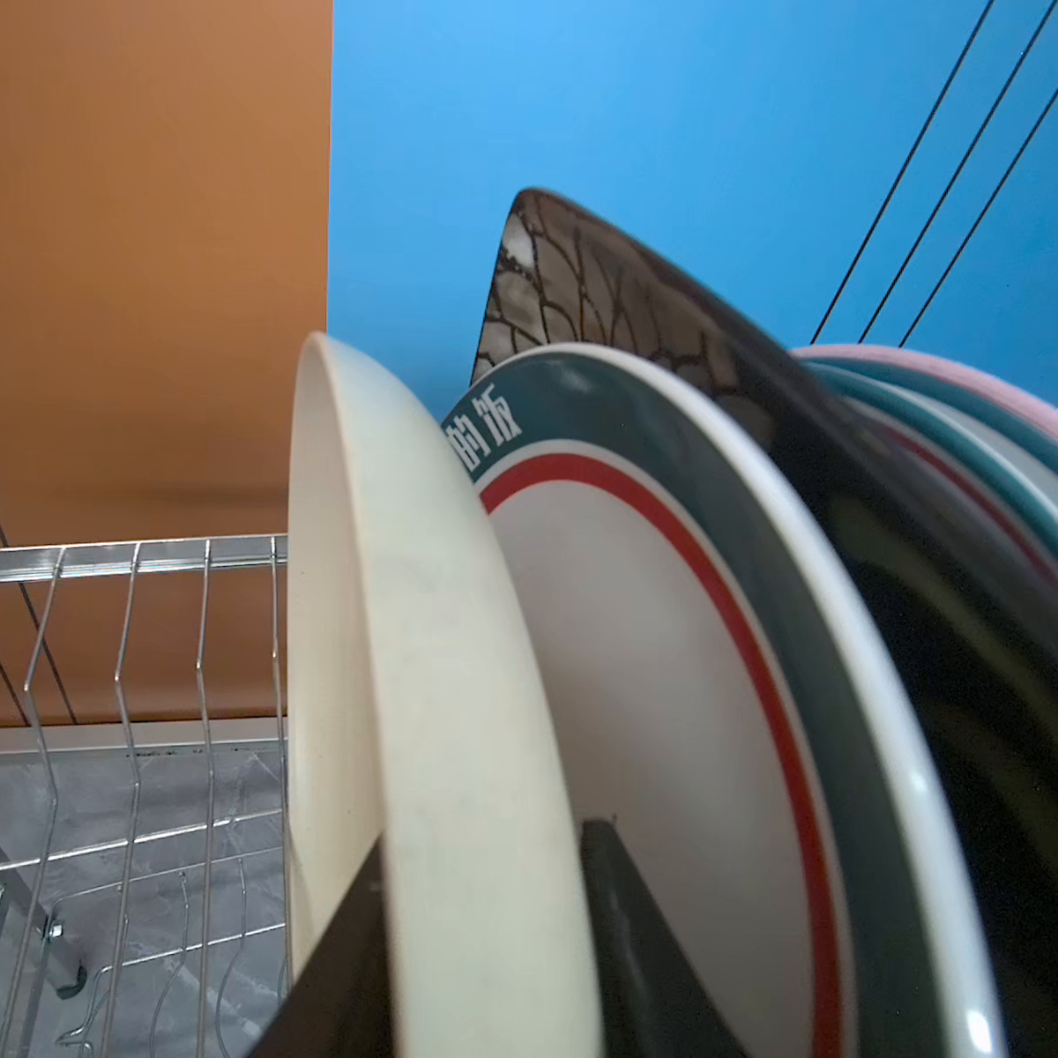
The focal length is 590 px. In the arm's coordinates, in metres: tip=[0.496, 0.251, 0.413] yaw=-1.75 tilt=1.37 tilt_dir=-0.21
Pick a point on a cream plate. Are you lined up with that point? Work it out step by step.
Cream plate: pixel (429, 640)
Spot straight below the gripper: (490, 852)
Error right in the image: about -0.014 m
Error up in the image: about 0.006 m
Image right, in the arm's axes = (cos(yaw), sin(yaw)) = (cos(-1.75), sin(-1.75)) = (-0.178, -0.984)
Image up, in the arm's axes = (-sin(yaw), cos(yaw)) = (0.984, -0.178)
Move = error right * image right + error up * image up = -0.014 * (-0.178, -0.984) + 0.006 * (0.984, -0.178) = (0.008, 0.013) m
Goal = tip + move = (0.496, 0.251) + (0.008, 0.013) = (0.504, 0.264) m
Distance to move = sqrt(0.008^2 + 0.013^2) = 0.015 m
Lined up (within 0.02 m)? 0.015 < 0.02, so yes
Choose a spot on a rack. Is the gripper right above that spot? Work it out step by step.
Rack: pixel (210, 550)
Spot straight below the gripper: (490, 852)
Error right in the image: about -0.096 m
Error up in the image: about 0.125 m
Image right, in the arm's axes = (cos(yaw), sin(yaw)) = (cos(-1.75), sin(-1.75)) = (-0.178, -0.984)
Image up, in the arm's axes = (-sin(yaw), cos(yaw)) = (0.984, -0.178)
Move = error right * image right + error up * image up = -0.096 * (-0.178, -0.984) + 0.125 * (0.984, -0.178) = (0.140, 0.072) m
Goal = tip + move = (0.496, 0.251) + (0.140, 0.072) = (0.636, 0.323) m
Distance to move = sqrt(0.140^2 + 0.072^2) = 0.157 m
Lined up (within 0.02 m)? 0.157 >= 0.02, so no
